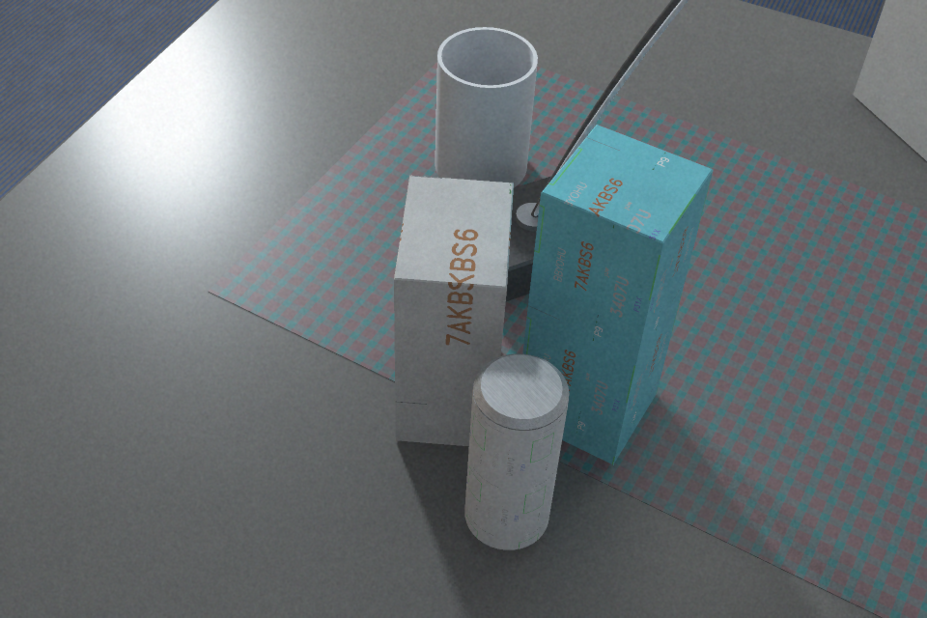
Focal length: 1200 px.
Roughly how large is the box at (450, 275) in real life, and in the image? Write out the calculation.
Physical size ≈ 17.8 cm
Endpoints: (438, 443), (458, 179)
Apparent size = √((458 - 438)² + (443 - 179)²) = 265 px
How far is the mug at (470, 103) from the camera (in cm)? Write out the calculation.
Physical size ≈ 7.3 cm
Endpoints: (436, 100), (532, 110)
Apparent size = √((532 - 436)² + (110 - 100)²) = 97 px
Depth = focal length · physical size / apparent size = 1200 · 7.3 / 97 = 90.3 cm
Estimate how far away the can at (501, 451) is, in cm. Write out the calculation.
Physical size ≈ 5.0 cm
Endpoints: (469, 449), (558, 455)
Apparent size = √((558 - 469)² + (455 - 449)²) = 89 px
Depth = focal length · physical size / apparent size = 1200 · 5.0 / 89 = 67.4 cm
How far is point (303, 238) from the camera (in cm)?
91.5
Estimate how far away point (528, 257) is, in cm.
85.9
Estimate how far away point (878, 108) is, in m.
1.032
